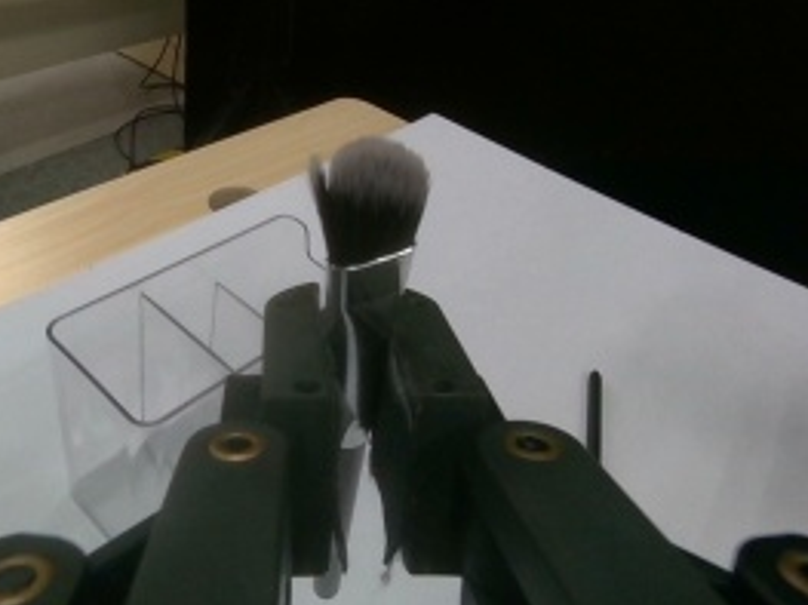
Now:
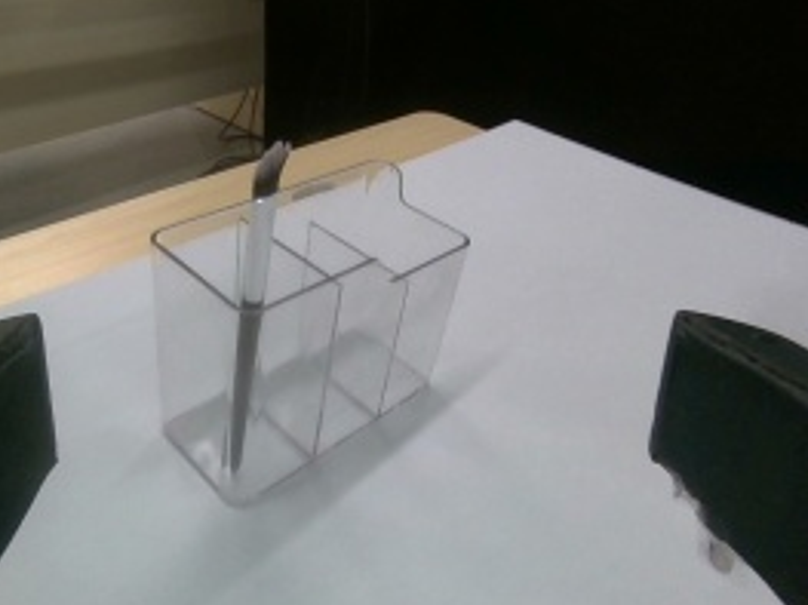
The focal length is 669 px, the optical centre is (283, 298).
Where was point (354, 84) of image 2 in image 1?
[279, 40]
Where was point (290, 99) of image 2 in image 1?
[213, 55]
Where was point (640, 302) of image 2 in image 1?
[540, 325]
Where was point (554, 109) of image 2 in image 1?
[475, 78]
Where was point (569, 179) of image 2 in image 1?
[482, 184]
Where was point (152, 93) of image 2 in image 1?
[66, 41]
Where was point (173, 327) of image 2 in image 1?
[75, 413]
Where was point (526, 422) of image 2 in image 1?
hidden
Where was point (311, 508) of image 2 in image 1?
hidden
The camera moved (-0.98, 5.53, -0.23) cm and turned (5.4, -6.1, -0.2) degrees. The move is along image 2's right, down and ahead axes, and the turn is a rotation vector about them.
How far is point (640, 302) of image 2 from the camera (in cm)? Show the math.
Same point in image 1: (540, 325)
Lens distortion: small
With the camera's turn undone = (540, 325) rotated by (-5.4, 6.1, 0.2) degrees = (628, 393)
Shift in y = 393 - 302 = 91 px
Pixels from centre = 393 - 298 = 95 px
Depth = (focal length × move down - pixels from centre × move ahead) / shift = (669 × 5.53 - 95 × (-0.23)) / 91 = (3699.57 - (-21.85)) / 91 = 3721.42 / 91 = 40.9 cm
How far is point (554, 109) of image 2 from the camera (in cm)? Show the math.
Same point in image 1: (475, 78)
Lens distortion: small
With the camera's turn undone = (475, 78) rotated by (-5.4, 6.1, 0.2) degrees = (549, 140)
Shift in y = 140 - 109 = 31 px
Pixels from centre = 140 - 298 = -158 px
Depth = (focal length × move down - pixels from centre × move ahead) / shift = (669 × 5.53 - (-158) × (-0.23)) / 31 = (3699.57 - 36.34) / 31 = 3663.23 / 31 = 118.2 cm
